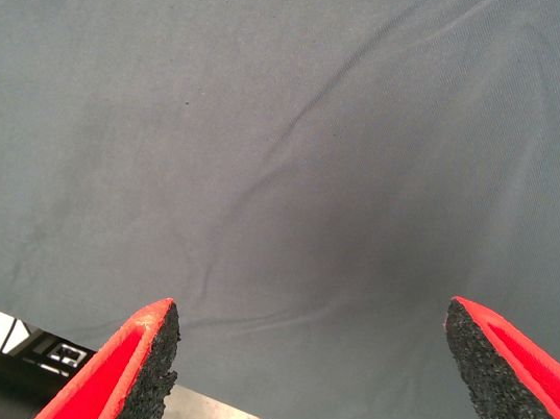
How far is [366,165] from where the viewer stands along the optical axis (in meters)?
0.236

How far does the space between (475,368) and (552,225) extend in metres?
0.202

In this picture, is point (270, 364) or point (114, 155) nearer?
point (114, 155)

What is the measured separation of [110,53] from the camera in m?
0.218

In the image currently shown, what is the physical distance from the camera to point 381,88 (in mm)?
222

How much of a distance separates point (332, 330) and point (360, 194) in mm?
98

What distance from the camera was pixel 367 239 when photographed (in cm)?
25.0

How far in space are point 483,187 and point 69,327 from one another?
0.937 ft

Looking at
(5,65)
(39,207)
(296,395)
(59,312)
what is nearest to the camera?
(5,65)

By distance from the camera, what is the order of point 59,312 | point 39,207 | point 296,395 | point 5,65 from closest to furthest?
point 5,65
point 39,207
point 59,312
point 296,395

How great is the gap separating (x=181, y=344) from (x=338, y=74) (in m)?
0.205

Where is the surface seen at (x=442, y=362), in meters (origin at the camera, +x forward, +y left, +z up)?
(0.279, -0.114, -0.107)

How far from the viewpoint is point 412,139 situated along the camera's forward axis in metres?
0.230

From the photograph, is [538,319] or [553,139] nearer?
[553,139]

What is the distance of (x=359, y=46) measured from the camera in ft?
0.706

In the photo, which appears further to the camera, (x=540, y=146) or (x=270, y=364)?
(x=270, y=364)

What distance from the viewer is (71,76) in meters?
0.222

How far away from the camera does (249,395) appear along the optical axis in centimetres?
29.3

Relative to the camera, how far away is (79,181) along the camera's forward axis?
9.54 inches

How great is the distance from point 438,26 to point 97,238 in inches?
9.20

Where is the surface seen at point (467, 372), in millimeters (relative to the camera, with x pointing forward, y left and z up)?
(90, -42, -37)

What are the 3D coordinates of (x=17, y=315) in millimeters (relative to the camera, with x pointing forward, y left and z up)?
(272, 182, -73)

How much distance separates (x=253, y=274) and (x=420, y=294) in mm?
109
